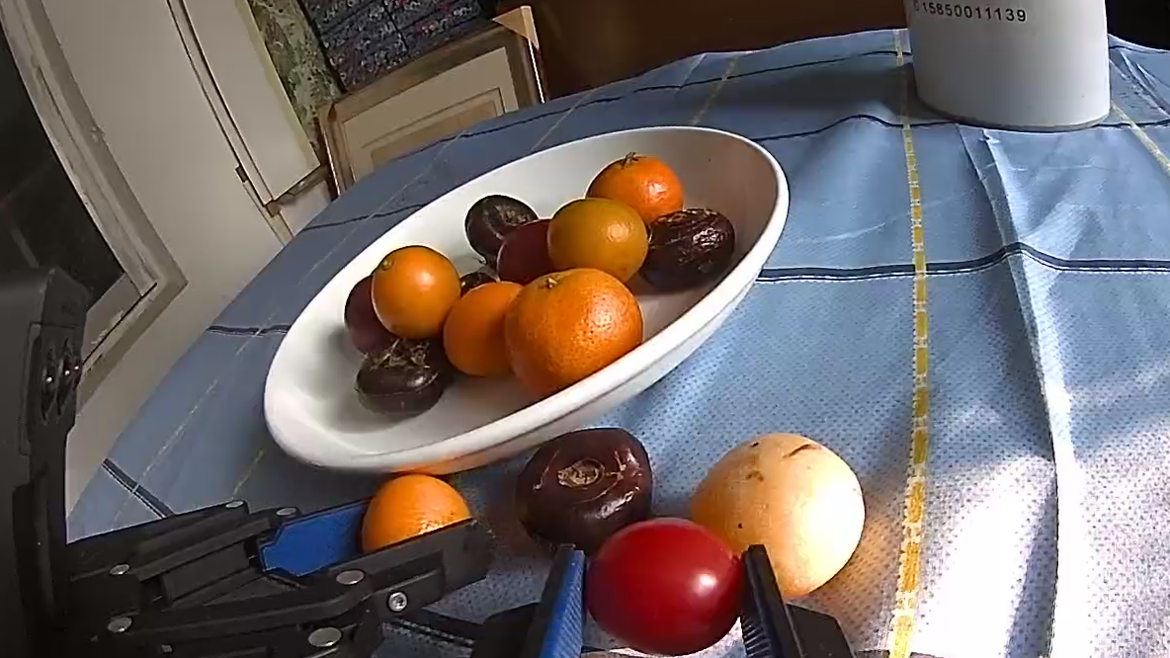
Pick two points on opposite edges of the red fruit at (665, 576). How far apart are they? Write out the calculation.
Physical size: about 2.8 cm
Opposite edges: (665, 518), (665, 655)
Apparent size = 655 - 518 = 137 px
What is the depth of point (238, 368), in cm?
37.7
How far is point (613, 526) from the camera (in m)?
0.166
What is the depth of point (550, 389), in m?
0.190
